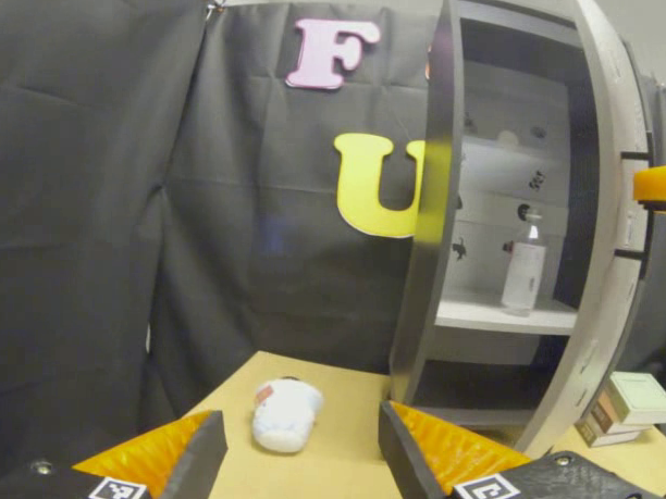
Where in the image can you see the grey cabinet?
(435, 200)

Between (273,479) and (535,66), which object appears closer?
(273,479)

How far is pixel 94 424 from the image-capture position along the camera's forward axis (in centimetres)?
67.3

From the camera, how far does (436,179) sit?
56.4cm

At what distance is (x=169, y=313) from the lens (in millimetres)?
975

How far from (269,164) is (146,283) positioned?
53.0 cm

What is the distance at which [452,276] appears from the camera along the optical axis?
770 mm

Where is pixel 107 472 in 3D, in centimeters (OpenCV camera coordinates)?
(-7.1, 8.6, 7.3)

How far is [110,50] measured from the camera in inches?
24.18

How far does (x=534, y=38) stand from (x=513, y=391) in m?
0.799

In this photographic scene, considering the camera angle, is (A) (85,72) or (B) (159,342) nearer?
(A) (85,72)

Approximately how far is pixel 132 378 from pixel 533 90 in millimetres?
1421

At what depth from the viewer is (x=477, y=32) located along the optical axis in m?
0.511

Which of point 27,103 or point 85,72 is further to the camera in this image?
point 85,72

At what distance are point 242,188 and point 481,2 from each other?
82.0cm

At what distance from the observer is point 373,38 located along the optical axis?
92.7 cm

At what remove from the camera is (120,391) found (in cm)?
78.1

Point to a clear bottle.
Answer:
(525, 273)

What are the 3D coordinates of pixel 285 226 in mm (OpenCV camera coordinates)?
(-132, -72, 962)

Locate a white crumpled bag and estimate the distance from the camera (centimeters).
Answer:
(285, 413), 55.7 centimeters
